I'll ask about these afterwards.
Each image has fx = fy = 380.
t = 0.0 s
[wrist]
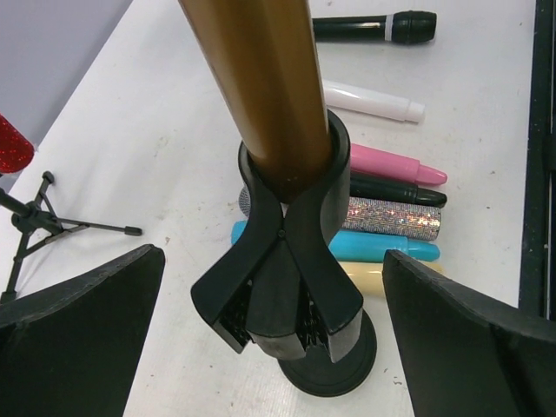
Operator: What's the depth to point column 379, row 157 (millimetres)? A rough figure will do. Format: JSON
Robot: {"result_mm": 464}
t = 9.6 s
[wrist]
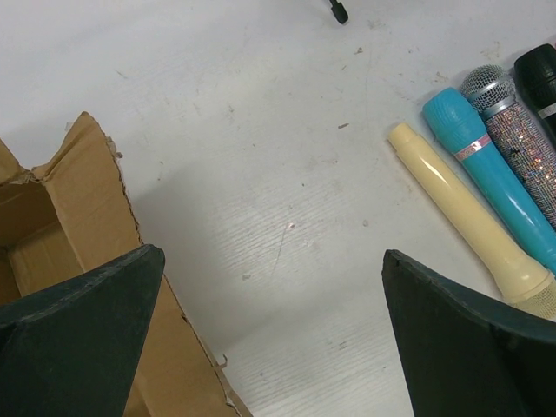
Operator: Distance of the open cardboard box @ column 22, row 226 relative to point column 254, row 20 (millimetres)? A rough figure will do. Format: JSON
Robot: {"result_mm": 329}
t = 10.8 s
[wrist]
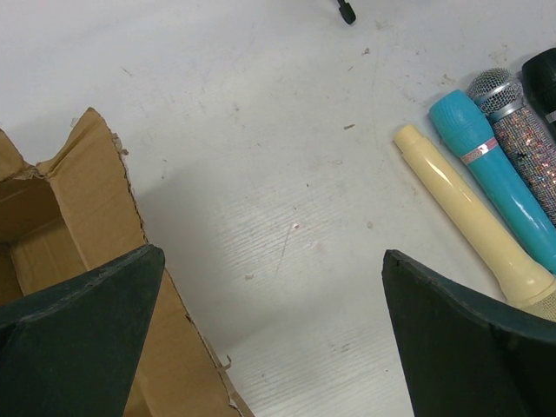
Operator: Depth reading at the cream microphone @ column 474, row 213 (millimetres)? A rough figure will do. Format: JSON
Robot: {"result_mm": 362}
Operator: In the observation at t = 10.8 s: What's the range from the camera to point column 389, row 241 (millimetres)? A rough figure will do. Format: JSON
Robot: {"result_mm": 391}
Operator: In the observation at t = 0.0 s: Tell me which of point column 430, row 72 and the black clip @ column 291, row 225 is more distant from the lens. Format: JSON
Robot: {"result": "point column 430, row 72"}
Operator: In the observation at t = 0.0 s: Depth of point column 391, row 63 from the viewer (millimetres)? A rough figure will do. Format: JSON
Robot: {"result_mm": 566}
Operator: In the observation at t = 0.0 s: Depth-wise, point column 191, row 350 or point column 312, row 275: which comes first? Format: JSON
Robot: {"result": "point column 312, row 275"}
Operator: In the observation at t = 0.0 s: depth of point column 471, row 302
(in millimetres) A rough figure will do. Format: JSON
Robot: {"result_mm": 88}
